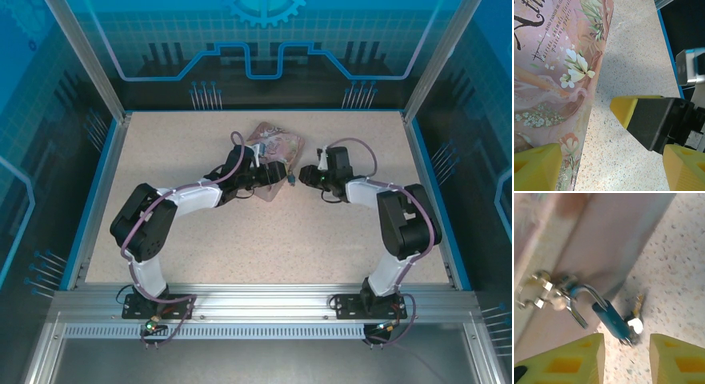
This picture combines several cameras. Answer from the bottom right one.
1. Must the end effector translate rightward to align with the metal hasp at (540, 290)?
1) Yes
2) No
2
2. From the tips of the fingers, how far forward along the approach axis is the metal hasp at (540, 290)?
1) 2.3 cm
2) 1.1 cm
1
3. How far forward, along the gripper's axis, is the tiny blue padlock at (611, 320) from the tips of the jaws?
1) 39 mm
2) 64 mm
1
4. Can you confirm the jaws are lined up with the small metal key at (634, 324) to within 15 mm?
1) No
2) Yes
1
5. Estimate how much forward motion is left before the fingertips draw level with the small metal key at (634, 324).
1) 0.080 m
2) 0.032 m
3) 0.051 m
3
